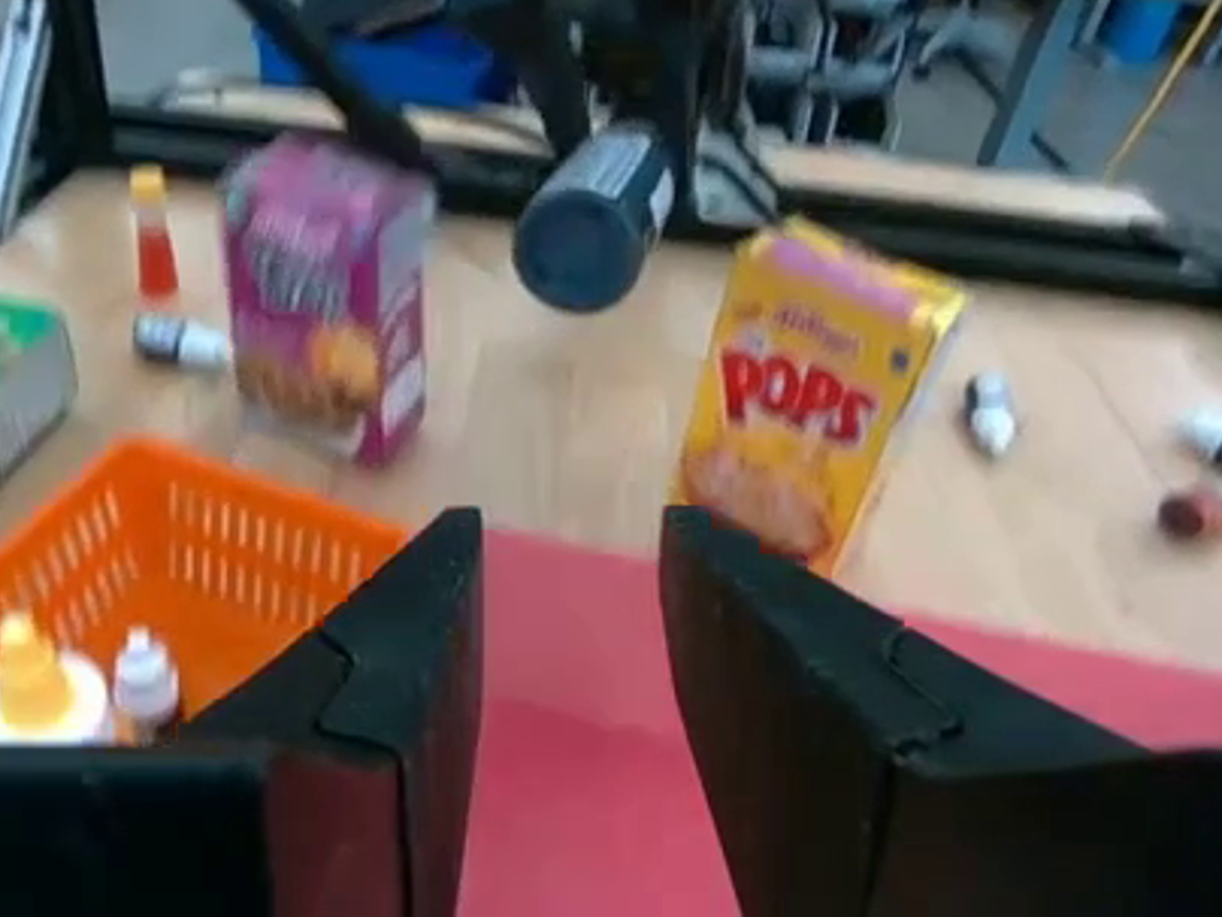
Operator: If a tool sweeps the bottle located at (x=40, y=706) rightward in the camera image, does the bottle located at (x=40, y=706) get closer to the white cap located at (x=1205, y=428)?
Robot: Yes
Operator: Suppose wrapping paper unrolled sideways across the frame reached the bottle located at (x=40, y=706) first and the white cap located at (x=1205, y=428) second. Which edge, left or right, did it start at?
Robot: Left
